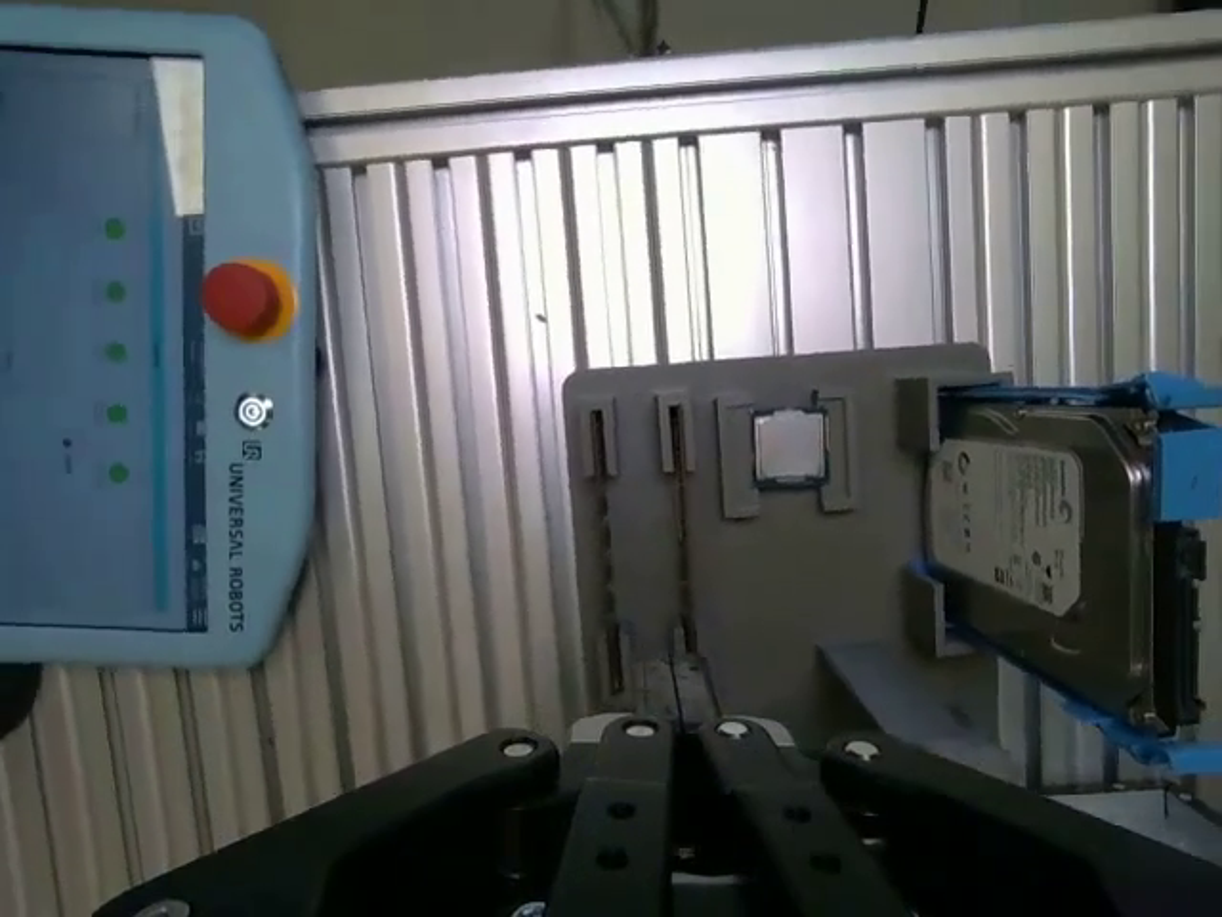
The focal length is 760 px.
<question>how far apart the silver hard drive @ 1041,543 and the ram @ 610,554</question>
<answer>Straight line: 7.3 inches.</answer>
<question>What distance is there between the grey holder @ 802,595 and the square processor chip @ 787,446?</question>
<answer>Approximately 3.0 inches.</answer>
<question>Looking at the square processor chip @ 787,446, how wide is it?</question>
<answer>It's about 1.3 inches across.</answer>
